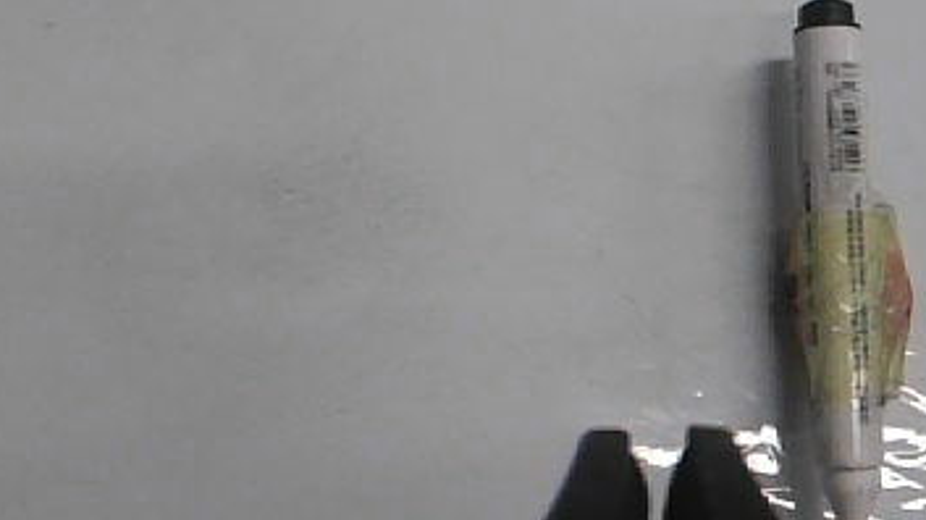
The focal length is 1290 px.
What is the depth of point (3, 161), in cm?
28.9
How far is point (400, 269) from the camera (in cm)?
29.8
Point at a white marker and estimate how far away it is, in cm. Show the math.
Location: (845, 248)
Endpoints: (796, 295), (908, 284)
Span in pixels = √((908 - 796)² + (295 - 284)²) = 113 px
Real span ≈ 2.7 cm
Depth = focal length · real span / span in pixels = 1290 · 2.7 / 113 = 30.8 cm
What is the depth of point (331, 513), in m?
0.289
